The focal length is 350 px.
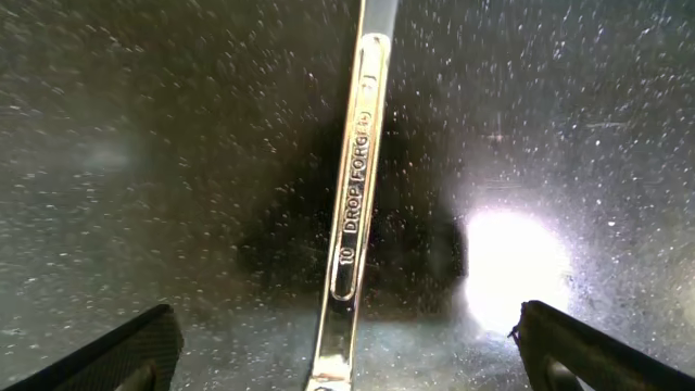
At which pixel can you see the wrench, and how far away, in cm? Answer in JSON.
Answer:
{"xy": [355, 186], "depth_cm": 11.7}

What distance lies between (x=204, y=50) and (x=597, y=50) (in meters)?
0.13

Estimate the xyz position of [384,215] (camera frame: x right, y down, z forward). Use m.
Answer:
(0.016, 0.007, 0.124)

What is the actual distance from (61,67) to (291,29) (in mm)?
79

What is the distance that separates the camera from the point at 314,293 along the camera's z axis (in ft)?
0.41

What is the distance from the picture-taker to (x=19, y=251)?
0.12 m

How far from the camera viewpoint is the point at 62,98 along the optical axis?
11.8cm

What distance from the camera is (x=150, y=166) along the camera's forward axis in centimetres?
12.1

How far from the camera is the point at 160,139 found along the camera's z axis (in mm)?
119

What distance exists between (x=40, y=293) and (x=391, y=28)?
15.5 cm

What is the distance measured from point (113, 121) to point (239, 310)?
7.8 centimetres

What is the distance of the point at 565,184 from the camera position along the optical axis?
4.70 inches

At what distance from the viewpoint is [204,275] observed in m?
0.13

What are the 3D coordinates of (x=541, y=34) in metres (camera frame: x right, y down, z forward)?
(0.066, -0.053, 0.114)

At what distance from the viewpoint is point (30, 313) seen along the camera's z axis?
12.8 centimetres
